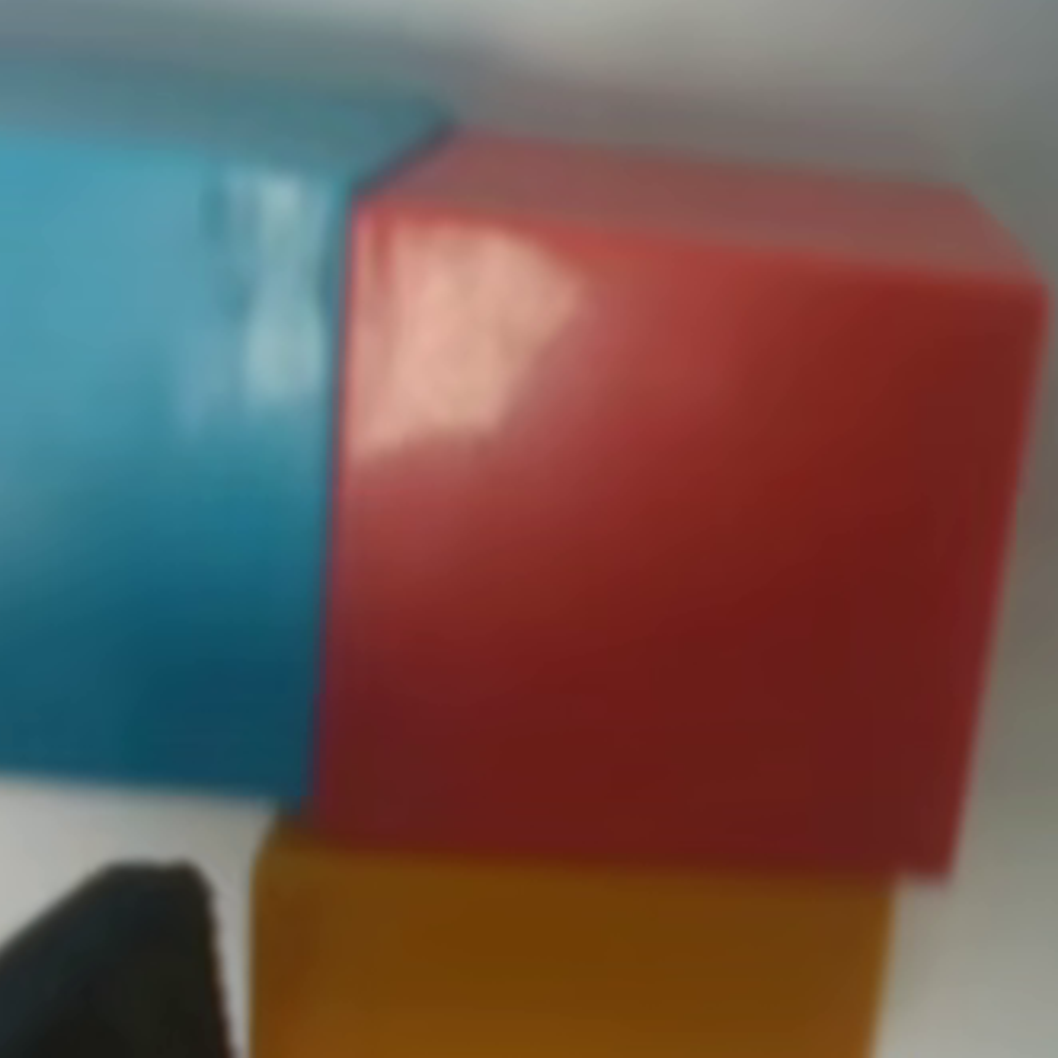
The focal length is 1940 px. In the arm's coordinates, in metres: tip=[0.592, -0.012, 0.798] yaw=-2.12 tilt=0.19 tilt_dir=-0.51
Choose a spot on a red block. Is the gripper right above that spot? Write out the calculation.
Red block: at (669, 506)
Going straight down, the gripper lands at: (855, 890)
Error right in the picture ≈ -0.012 m
Error up in the picture ≈ 0.025 m
Picture right, in the arm's axes = (cos(yaw), sin(yaw)) = (cos(-2.12), sin(-2.12)) = (-0.522, -0.853)
Picture up, in the arm's axes = (-sin(yaw), cos(yaw)) = (0.853, -0.522)
Move = error right × picture right + error up × picture up = -0.012 × (-0.522, -0.853) + 0.025 × (0.853, -0.522) = (0.028, -0.003) m
Goal = tip + move = (0.592, -0.012) + (0.028, -0.003) = (0.620, -0.015) m
Length of the move = √(0.028² + (-0.003)²) = 0.028 m
Lined up (within 0.02 m)? 0.028 ≥ 0.02, so no
